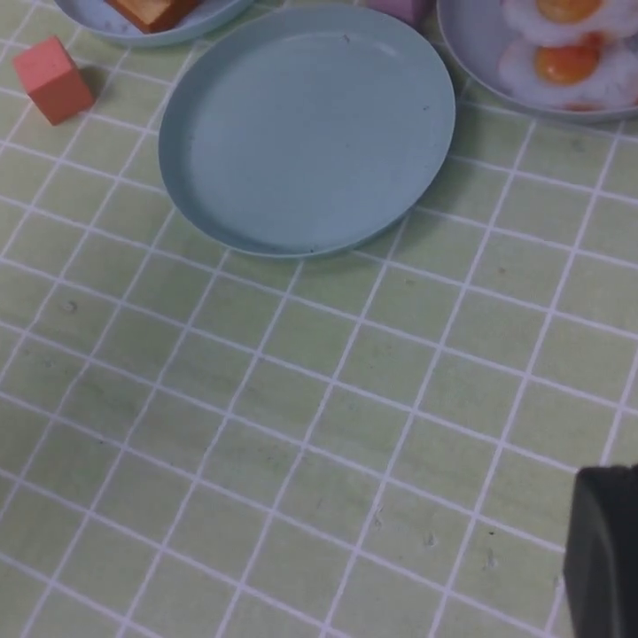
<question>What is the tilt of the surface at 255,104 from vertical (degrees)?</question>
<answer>~88 degrees.</answer>
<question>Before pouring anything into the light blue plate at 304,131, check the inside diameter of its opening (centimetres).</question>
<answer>~17.5 centimetres.</answer>
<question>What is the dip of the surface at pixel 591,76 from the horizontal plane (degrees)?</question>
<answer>~3 degrees.</answer>
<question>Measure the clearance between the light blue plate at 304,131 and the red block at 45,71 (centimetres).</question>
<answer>~6.5 centimetres.</answer>
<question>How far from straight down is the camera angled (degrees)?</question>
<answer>~27 degrees.</answer>
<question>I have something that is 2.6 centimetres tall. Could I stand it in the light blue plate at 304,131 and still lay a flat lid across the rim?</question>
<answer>No.</answer>
